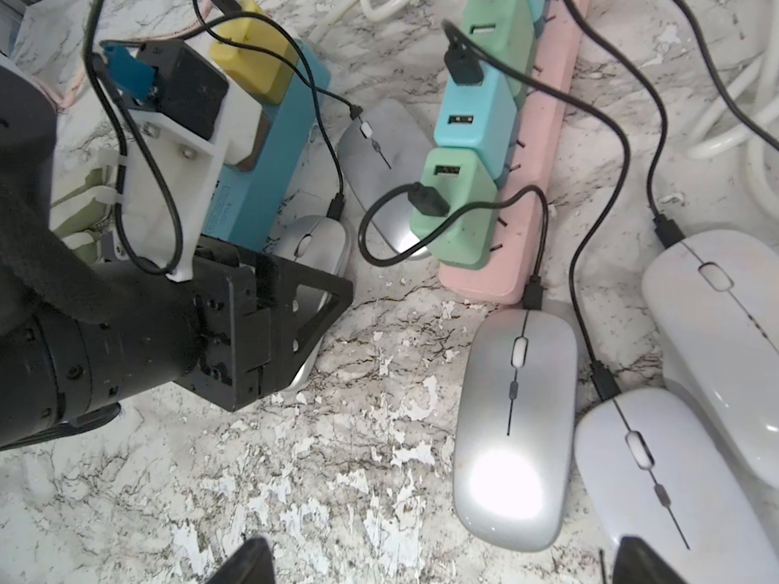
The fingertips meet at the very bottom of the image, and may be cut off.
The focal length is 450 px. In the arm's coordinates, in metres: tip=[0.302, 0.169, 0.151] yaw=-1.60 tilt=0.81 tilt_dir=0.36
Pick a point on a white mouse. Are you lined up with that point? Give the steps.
White mouse: pixel (662, 488)
Where the gripper would land if lowered straight down: (531, 504)
Gap right in the image: about 0.055 m
Gap up in the image: about 0.009 m
Image right, in the arm's axes = (cos(yaw), sin(yaw)) = (cos(-1.60), sin(-1.60)) = (-0.029, -1.000)
Image up, in the arm's axes = (-sin(yaw), cos(yaw)) = (1.000, -0.029)
Move = gap right * image right + gap up * image up = 0.055 * (-0.029, -1.000) + 0.009 * (1.000, -0.029) = (0.007, -0.055) m
Target = tip + move = (0.302, 0.169) + (0.007, -0.055) = (0.309, 0.114) m
Distance to move = sqrt(0.007^2 + (-0.055)^2) = 0.055 m
Lined up (within 0.02 m)? 0.055 >= 0.02, so no
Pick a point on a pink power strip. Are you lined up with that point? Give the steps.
Pink power strip: pixel (495, 285)
Where the gripper would land if lowered straight down: (531, 504)
Gap right in the image: about -0.012 m
Gap up in the image: about 0.099 m
Image right, in the arm's axes = (cos(yaw), sin(yaw)) = (cos(-1.60), sin(-1.60)) = (-0.029, -1.000)
Image up, in the arm's axes = (-sin(yaw), cos(yaw)) = (1.000, -0.029)
Move = gap right * image right + gap up * image up = -0.012 * (-0.029, -1.000) + 0.099 * (1.000, -0.029) = (0.099, 0.009) m
Target = tip + move = (0.302, 0.169) + (0.099, 0.009) = (0.401, 0.178) m
Distance to move = sqrt(0.099^2 + 0.009^2) = 0.099 m
Lined up (within 0.02 m)? 0.099 >= 0.02, so no
